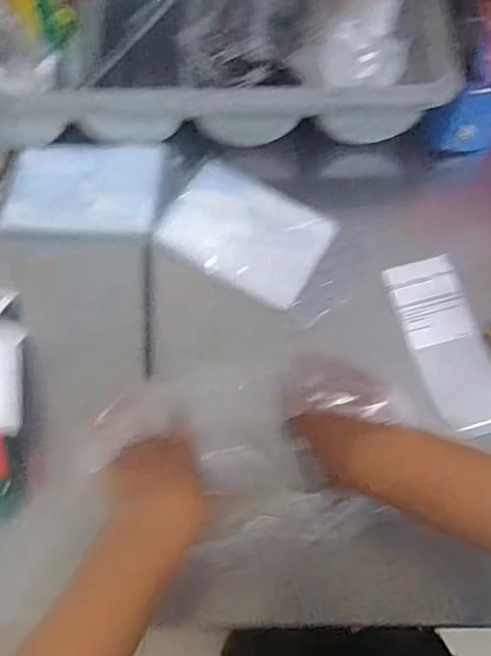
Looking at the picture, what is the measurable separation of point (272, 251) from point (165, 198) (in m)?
0.122

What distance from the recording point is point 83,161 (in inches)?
22.92

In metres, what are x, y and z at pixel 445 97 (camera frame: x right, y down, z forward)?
(0.180, -0.207, 0.507)

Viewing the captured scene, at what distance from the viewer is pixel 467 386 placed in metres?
0.500

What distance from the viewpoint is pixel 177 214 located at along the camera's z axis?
558 mm

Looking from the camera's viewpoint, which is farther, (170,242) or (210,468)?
(170,242)

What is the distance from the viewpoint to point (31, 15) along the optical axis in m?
0.562

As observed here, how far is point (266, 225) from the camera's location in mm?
546

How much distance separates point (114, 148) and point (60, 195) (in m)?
0.074

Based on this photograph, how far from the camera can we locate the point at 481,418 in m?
0.492

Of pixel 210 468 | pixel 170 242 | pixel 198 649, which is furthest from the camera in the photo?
pixel 198 649

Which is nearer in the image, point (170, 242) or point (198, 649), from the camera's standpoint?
point (170, 242)

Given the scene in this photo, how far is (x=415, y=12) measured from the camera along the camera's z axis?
0.574 meters

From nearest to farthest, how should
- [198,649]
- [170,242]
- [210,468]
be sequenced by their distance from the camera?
[210,468] < [170,242] < [198,649]

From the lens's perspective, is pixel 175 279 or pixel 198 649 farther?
pixel 198 649

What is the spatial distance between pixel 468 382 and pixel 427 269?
10.7 centimetres

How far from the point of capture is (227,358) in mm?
526

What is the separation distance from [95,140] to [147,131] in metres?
0.055

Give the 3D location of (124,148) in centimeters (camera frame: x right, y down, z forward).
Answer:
(-12.5, -18.4, 58.2)

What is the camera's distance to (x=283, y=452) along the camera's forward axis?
50.4cm

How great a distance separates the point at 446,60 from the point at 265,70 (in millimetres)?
175

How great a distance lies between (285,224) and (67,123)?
0.246 meters

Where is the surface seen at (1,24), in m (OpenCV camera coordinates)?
(-0.238, -0.296, 0.549)
